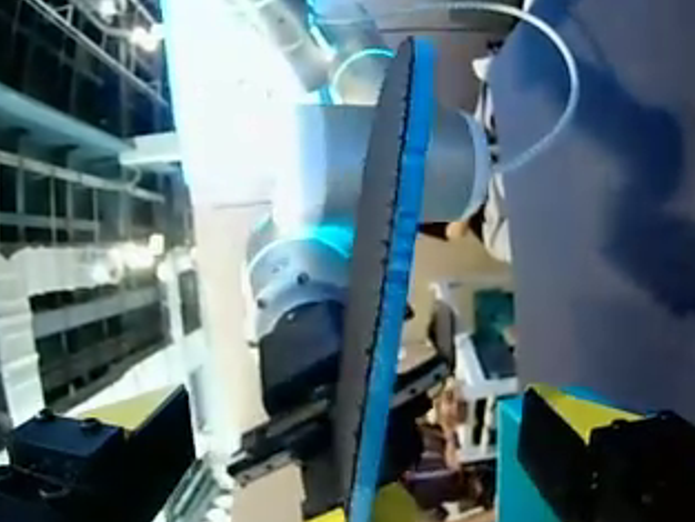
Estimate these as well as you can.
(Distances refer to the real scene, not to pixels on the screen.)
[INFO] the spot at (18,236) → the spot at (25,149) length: 3.2 ft
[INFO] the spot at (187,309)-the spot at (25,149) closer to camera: The spot at (25,149)
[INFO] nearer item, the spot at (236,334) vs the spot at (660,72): The spot at (660,72)
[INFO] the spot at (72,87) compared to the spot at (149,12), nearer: The spot at (72,87)
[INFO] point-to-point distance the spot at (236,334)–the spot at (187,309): 13.5 ft
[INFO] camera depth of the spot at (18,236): 13.9 ft
